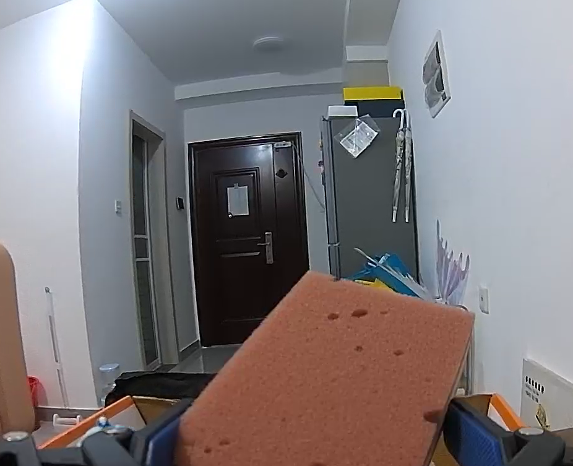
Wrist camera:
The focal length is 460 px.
Question: Please tell me the depth of the spot at pixel <395, 107> as seen from the camera. Roughly is fine. Don't use digits.
Answer: Two hundred ninety-four centimetres.

Question: The pink sponge seen at <323, 408> vs the spot at pixel <511, 202>: is the first one nearer the camera?
Answer: Yes.

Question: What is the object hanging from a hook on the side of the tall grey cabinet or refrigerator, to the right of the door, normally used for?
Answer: It appears to be a folded umbrella, which is normally used for shelter from rain or sun.

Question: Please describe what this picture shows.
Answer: The picture shows a reddish-orange, sponge-like block with small dark holes close to the camera, in a white-walled room with a dark door and a tall grey appliance or cabinet in the background.

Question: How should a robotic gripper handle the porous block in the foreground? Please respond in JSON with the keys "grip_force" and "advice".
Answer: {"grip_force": "gentle", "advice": "Hold the block by opposite sides with light, even pressure, as it looks soft and may compress or tear."}

Question: How far from the camera would you say the spot at pixel <382, 120> is? Roughly is fine. Don't use digits.
Answer: Two hundred eighty-seven centimetres.

